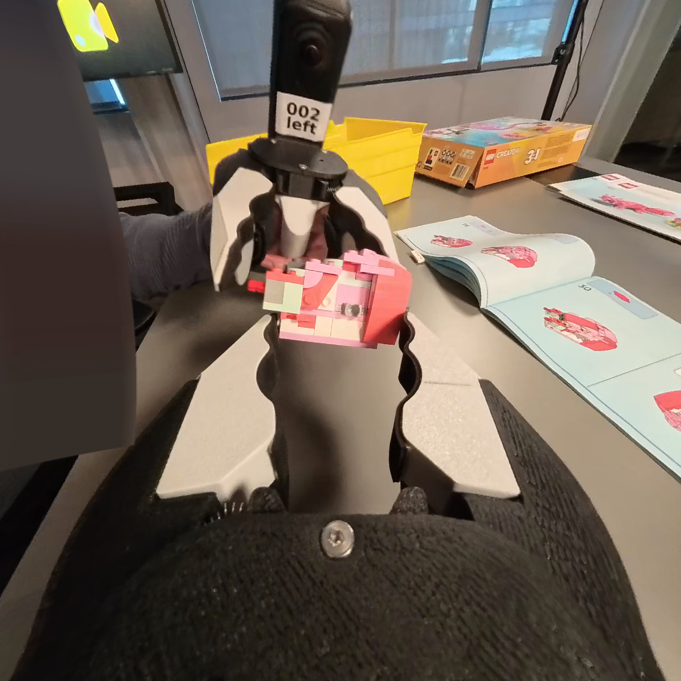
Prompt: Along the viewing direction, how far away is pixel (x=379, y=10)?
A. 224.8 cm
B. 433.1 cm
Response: A

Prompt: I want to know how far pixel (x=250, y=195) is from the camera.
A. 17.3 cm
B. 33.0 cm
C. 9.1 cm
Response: A

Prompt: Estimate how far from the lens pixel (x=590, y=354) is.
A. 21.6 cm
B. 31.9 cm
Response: A

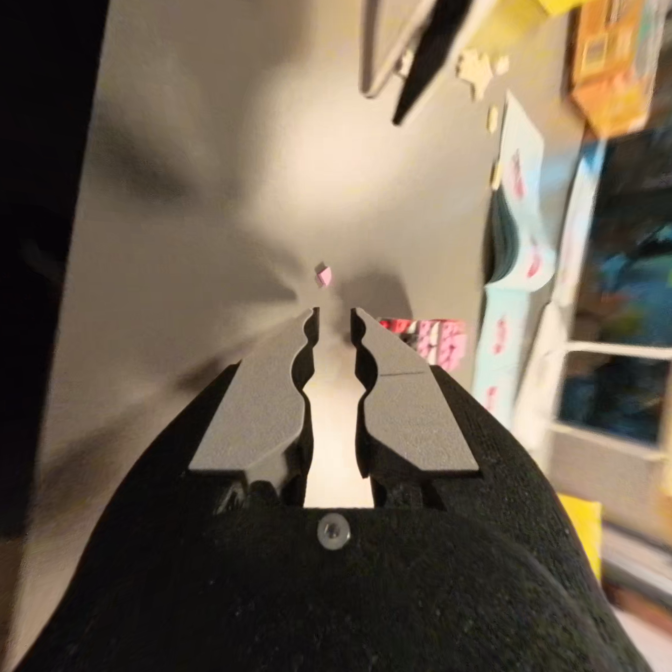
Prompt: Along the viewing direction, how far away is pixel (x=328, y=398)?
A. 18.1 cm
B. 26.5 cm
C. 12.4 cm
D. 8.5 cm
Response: A

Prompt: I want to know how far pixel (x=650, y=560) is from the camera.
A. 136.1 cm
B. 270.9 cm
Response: B

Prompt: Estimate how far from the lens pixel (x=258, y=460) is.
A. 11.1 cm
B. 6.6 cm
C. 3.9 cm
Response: B

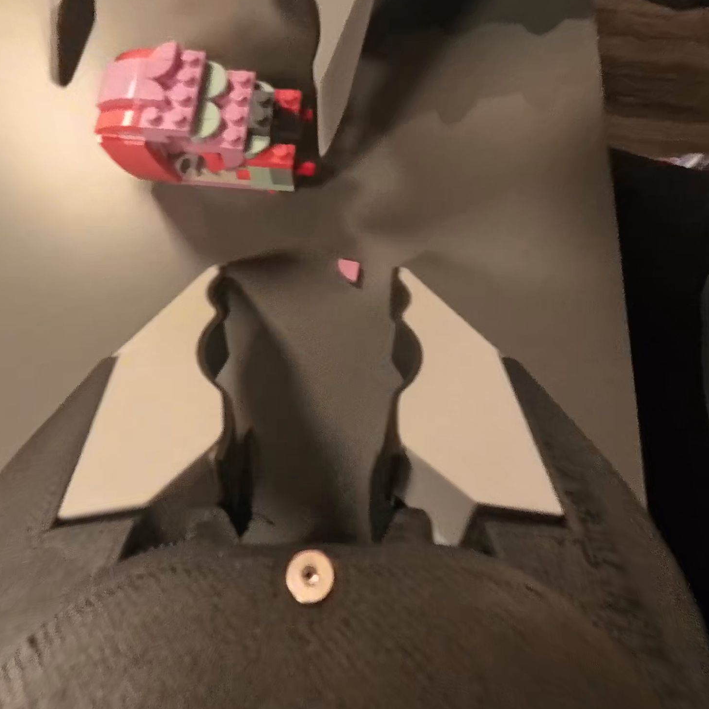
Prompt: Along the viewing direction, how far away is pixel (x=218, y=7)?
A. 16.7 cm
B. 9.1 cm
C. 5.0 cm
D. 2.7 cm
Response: A

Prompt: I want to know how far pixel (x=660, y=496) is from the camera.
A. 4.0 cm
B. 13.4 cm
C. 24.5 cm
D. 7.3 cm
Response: C

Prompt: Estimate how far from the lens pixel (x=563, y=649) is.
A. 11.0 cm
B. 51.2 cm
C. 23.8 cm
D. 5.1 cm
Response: D

